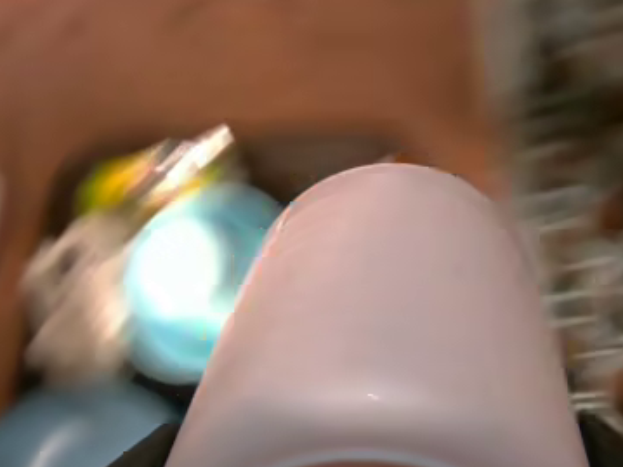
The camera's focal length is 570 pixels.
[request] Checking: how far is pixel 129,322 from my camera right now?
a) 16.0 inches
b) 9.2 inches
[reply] a
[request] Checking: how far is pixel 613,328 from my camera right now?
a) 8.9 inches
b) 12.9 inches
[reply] b
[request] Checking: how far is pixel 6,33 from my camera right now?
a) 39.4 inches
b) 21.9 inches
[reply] b
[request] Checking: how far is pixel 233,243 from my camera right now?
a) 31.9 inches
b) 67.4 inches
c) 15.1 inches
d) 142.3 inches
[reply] c
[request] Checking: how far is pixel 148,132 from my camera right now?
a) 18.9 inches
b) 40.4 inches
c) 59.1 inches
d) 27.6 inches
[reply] a
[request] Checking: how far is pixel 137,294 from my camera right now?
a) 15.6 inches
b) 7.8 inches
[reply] a
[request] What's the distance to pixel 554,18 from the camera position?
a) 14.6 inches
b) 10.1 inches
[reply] a
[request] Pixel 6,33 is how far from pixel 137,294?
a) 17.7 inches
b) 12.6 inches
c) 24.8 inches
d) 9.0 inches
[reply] b
